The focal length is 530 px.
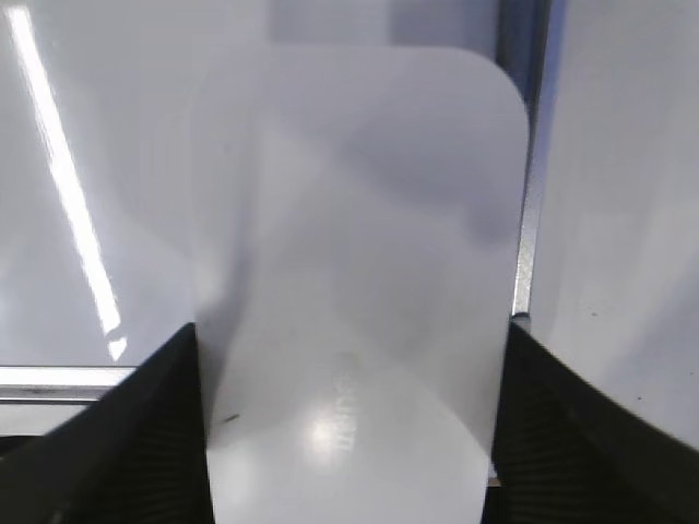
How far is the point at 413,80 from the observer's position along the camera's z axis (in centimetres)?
9.4

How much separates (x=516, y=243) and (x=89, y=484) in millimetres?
78

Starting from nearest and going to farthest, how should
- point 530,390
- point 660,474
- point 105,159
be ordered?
point 660,474 < point 530,390 < point 105,159

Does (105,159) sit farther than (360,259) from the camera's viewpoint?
Yes

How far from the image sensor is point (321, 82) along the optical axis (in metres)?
0.095

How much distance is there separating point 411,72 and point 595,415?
6.3cm

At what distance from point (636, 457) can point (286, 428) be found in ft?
0.229

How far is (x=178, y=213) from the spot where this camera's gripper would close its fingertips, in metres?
0.104

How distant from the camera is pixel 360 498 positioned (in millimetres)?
123

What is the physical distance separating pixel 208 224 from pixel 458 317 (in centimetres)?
5.2

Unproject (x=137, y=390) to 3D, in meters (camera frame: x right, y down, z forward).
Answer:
(-0.035, 0.024, 0.088)

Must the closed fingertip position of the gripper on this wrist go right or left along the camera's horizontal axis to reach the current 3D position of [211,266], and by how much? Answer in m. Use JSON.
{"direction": "left", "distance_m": 0.026}

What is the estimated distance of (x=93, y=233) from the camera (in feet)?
0.665

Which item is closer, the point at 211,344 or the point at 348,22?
the point at 211,344

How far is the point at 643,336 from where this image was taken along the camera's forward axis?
0.216m

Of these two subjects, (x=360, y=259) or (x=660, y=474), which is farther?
(x=360, y=259)

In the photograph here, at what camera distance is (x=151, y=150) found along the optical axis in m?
0.185

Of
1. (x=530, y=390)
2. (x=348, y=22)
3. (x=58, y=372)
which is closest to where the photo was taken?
(x=530, y=390)

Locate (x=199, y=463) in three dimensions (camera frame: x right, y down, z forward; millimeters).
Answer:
(-30, 44, 107)

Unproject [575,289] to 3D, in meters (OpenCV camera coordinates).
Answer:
(0.086, 0.019, 0.208)

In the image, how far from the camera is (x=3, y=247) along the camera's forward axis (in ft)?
0.685

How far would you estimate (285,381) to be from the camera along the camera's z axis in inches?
4.40

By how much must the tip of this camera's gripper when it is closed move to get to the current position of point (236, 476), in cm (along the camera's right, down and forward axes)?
(-2.5, 2.7, 0.0)

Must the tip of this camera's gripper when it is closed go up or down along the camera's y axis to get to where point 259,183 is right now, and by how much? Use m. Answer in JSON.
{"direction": "up", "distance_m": 0.036}

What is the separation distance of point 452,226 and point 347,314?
0.027 metres

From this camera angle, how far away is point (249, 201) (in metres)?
0.101
